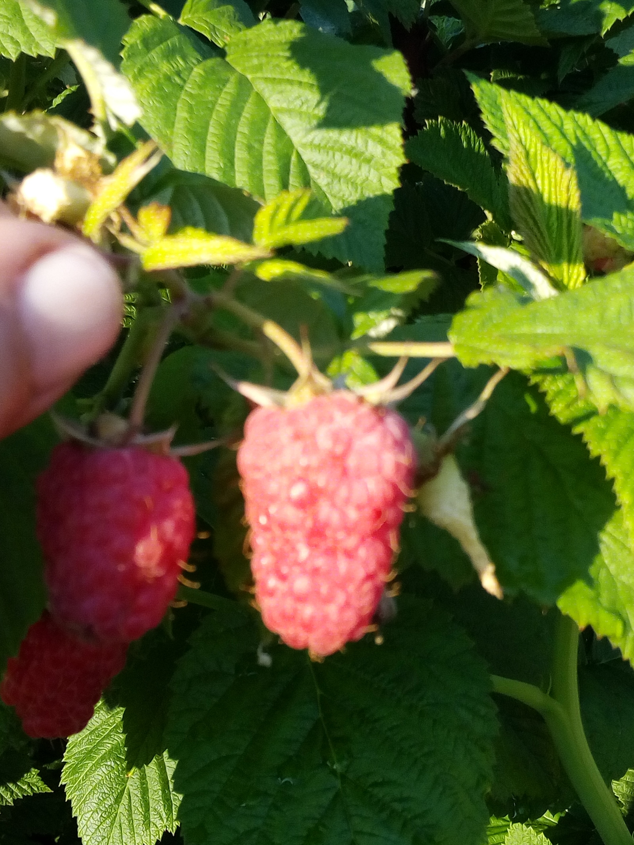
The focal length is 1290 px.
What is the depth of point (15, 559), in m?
0.15
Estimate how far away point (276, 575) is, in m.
0.13
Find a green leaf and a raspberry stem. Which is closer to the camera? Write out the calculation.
Green leaf: at (279, 117), depth ≈ 19.2 cm
Raspberry stem: at (151, 367), depth ≈ 13.1 cm
Compare the depths: 13.1 < 19.2
Answer: raspberry stem
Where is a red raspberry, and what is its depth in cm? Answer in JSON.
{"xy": [324, 515], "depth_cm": 12.7}
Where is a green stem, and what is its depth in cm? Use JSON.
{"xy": [126, 360], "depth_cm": 14.3}
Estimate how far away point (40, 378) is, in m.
0.13
